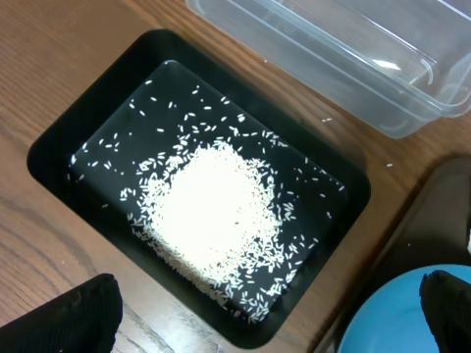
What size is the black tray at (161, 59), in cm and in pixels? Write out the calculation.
Physical size ≈ 27.6 cm
Edge pixels: (89, 88), (316, 273)
Apparent size = √((316 - 89)² + (273 - 88)²) = 293 px
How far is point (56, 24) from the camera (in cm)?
35.4
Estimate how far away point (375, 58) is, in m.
0.37
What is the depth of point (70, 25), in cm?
35.5
